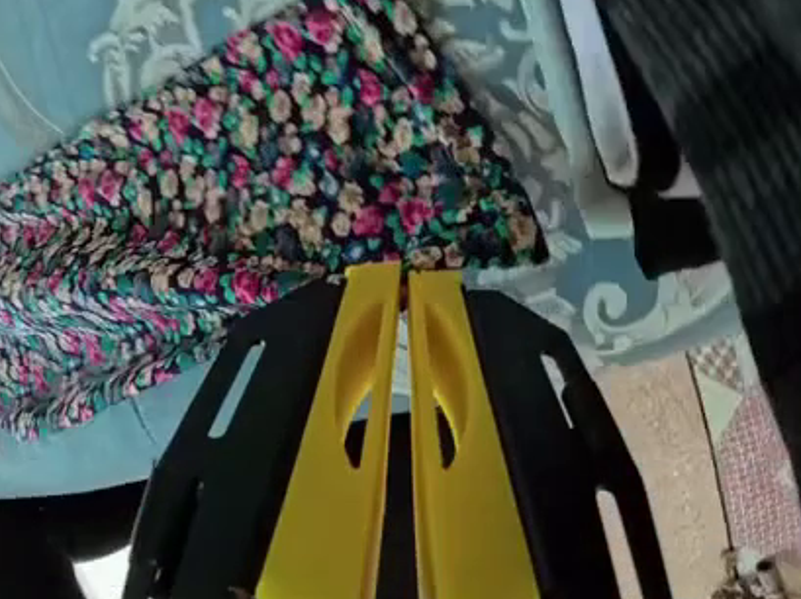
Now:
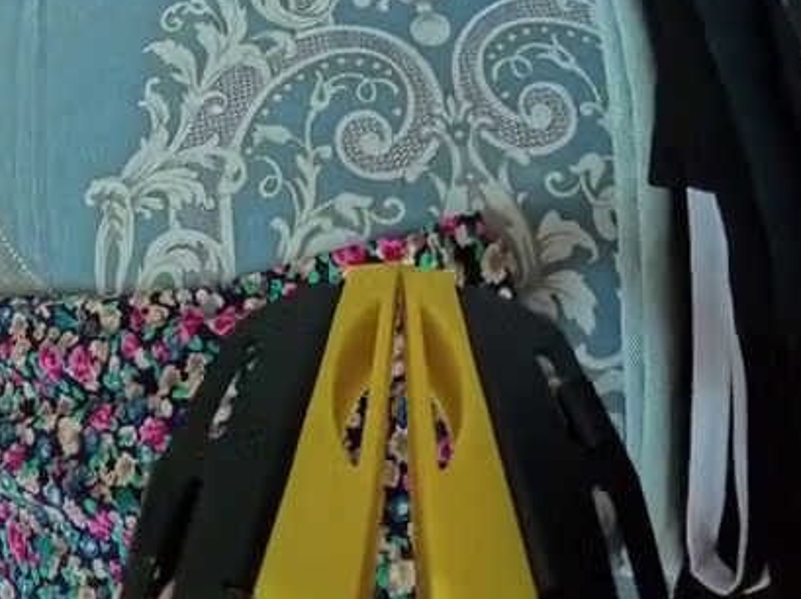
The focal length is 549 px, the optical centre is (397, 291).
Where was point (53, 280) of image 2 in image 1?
[79, 122]
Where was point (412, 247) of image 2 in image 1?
out of view
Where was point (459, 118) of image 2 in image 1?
out of view
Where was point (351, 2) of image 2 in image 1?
out of view
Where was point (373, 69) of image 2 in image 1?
out of view
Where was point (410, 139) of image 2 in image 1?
out of view
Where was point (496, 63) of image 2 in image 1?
out of view
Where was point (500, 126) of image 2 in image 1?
out of view
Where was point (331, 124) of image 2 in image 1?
out of view
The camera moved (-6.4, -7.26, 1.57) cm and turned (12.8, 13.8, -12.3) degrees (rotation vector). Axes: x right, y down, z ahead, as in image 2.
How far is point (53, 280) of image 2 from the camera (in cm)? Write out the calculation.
Same point in image 1: (79, 122)
Lens distortion: too large to triangulate
Depth ~ 23.1 cm
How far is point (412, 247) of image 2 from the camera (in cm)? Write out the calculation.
Same point in image 1: out of view, so can't triangulate
Depth ~ 21.4 cm
